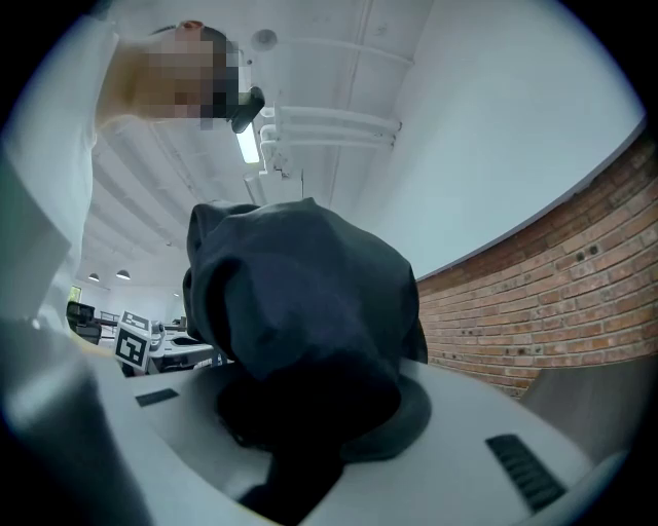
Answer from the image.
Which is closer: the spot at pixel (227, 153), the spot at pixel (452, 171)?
spot at pixel (452, 171)
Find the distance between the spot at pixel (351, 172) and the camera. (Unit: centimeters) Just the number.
206
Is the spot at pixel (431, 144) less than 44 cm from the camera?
no
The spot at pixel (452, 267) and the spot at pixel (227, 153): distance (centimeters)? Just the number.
302
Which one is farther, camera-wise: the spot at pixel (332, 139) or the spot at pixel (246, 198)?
spot at pixel (246, 198)
